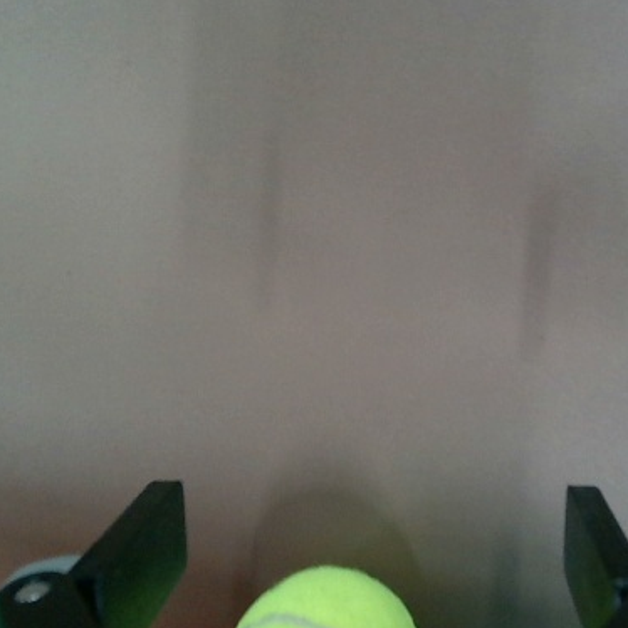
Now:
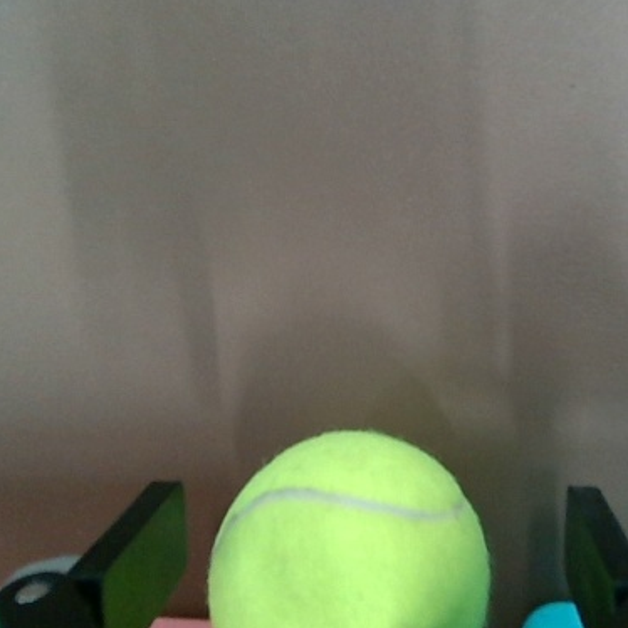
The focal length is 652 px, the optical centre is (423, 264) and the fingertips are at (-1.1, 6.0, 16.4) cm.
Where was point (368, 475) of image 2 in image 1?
[348, 615]
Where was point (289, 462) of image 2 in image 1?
[293, 591]
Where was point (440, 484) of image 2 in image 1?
[399, 625]
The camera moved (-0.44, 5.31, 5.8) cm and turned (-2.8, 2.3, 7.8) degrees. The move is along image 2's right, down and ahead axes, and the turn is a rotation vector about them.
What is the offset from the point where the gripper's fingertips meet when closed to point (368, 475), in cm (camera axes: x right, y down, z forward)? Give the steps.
In image 1: (348, 615)
Lens distortion: small
Without the rotation = (348, 615) rotated by (2.8, -2.3, -7.8) degrees = (369, 585)
Parallax in y = 585 - 475 = 110 px
Pixels from centre = 585 - 264 = 321 px
Depth = (focal length × move down - pixels from centre × move ahead) / parallax = (652 × 5.31 - 321 × 5.8) / 110 = (3462.12 - 1861.8) / 110 = 1600.32 / 110 = 14.5 cm
Right of the camera = (x - centre x) × depth / focal length = (368 - 423) × 14.5 / 652 = -1.2 cm
Down from the camera = (y - centre y) × depth / focal length = (475 - 264) × 14.5 / 652 = 4.7 cm
From the fingertips = (right, down, depth) - fingertips = (-1.2, 4.7, 14.5) - (-1.1, 6.0, 16.4) = (-0.1, -1.3, -1.9) cm
Between the fingers? maybe
